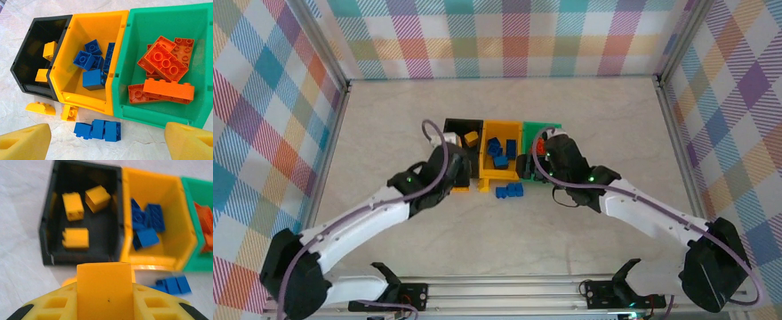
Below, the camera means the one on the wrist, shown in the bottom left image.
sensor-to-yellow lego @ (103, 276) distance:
70 millimetres
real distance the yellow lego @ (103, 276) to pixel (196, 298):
280 millimetres
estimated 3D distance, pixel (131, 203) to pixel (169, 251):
127 millimetres
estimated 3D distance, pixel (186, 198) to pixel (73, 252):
224 millimetres
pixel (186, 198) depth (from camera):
239 millimetres
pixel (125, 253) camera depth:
204 millimetres
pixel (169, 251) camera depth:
262 millimetres
